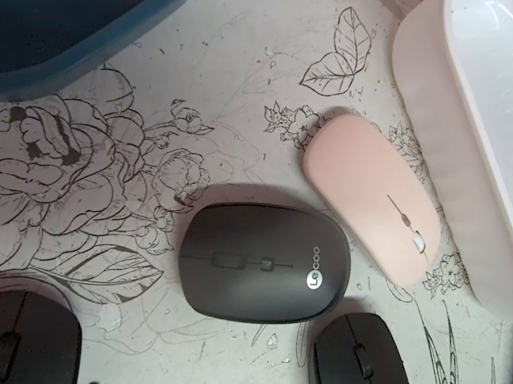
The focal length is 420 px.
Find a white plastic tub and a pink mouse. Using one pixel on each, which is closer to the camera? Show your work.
White plastic tub: at (508, 58), depth ≈ 33.7 cm
Pink mouse: at (356, 169), depth ≈ 24.8 cm
Depths: 24.8 < 33.7
Closer to the camera: pink mouse
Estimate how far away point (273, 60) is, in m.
0.253
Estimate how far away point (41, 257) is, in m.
0.193
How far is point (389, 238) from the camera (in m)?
0.251
